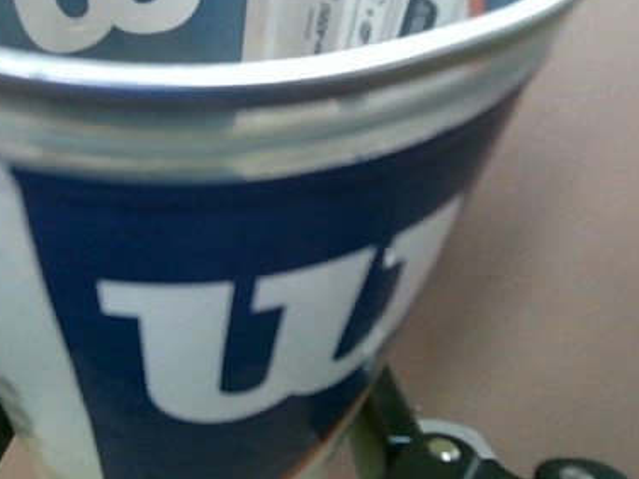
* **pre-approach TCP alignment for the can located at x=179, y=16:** left: 0.00 metres, up: 0.09 metres
